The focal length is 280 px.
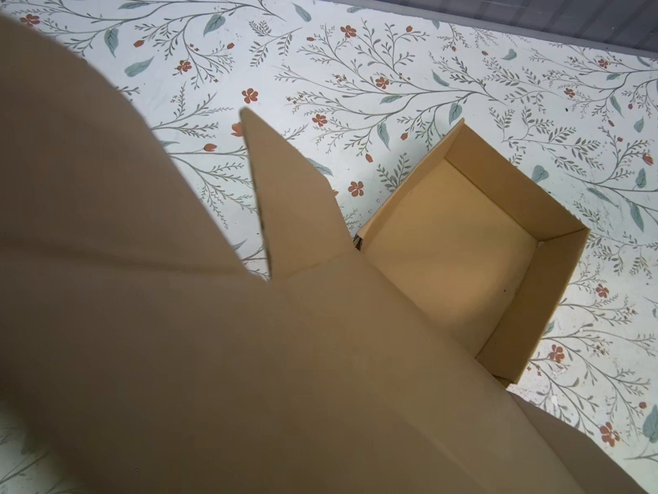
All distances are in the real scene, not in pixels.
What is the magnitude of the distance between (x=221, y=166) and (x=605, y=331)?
1.336ft

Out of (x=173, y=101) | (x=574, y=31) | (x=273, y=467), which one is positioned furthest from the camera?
(x=574, y=31)

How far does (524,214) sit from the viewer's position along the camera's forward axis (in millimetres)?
263

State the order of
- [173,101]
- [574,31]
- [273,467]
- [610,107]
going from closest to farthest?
1. [273,467]
2. [173,101]
3. [610,107]
4. [574,31]

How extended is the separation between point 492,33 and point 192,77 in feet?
1.239

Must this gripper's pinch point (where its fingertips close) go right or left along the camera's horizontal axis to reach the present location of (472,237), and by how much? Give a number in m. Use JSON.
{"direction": "right", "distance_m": 0.137}

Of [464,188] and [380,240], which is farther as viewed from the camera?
[464,188]

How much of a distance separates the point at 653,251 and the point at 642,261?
22 millimetres

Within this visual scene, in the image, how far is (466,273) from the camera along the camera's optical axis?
0.843ft

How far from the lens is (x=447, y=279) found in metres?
0.254

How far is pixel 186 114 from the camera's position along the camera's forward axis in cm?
27.9

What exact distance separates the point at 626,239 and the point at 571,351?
15.3 centimetres

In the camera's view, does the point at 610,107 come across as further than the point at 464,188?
Yes

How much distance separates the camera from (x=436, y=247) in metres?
0.261

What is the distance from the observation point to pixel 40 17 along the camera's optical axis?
0.958 ft

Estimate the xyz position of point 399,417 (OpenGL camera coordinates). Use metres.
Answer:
(0.020, -0.046, -0.078)

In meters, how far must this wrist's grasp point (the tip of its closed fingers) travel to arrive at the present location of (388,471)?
0.022

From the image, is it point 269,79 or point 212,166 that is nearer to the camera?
point 212,166

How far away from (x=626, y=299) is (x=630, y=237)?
7.2 cm

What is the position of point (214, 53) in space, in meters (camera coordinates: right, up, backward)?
(-0.119, 0.190, -0.301)

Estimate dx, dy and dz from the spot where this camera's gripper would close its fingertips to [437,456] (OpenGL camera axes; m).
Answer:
(0.030, -0.018, 0.002)

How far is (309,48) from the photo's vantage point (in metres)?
0.315

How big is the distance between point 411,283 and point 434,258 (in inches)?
1.33

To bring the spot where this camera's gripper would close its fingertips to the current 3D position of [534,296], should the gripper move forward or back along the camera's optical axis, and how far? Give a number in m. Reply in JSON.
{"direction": "forward", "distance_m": 0.142}

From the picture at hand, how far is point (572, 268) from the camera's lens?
0.224 m

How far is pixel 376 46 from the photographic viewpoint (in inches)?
12.85

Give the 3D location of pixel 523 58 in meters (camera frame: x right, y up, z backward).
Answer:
(0.259, 0.235, -0.347)
